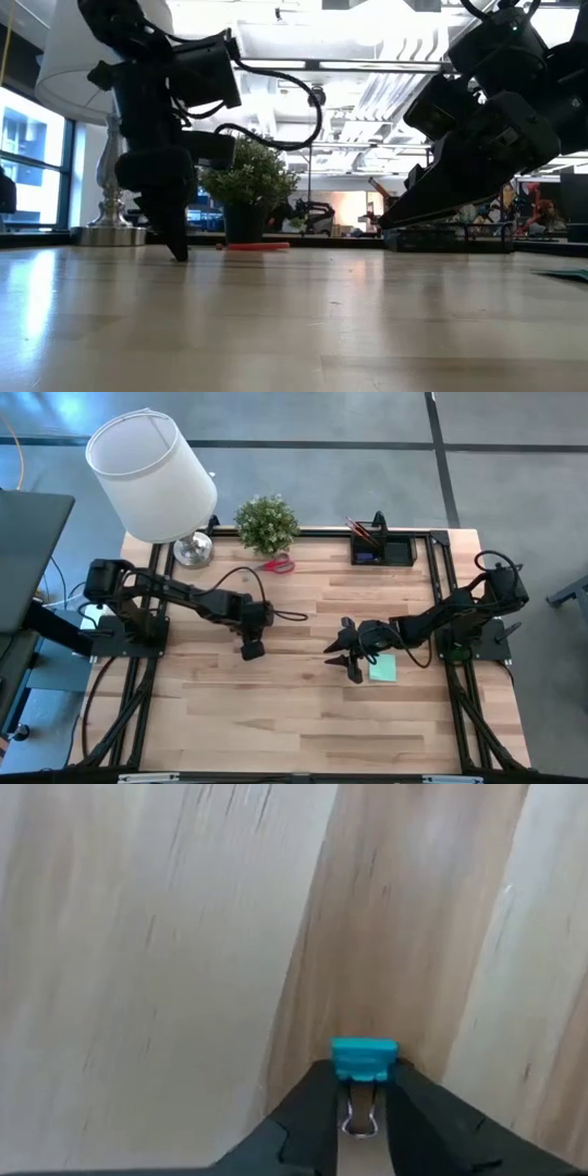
What depth does the camera see the teal binder clip at pixel (363, 1057) at, in m? Roughly is fine. Reply in plain English. The distance from the camera to the teal binder clip at pixel (363, 1057) comes out to 0.10 m.
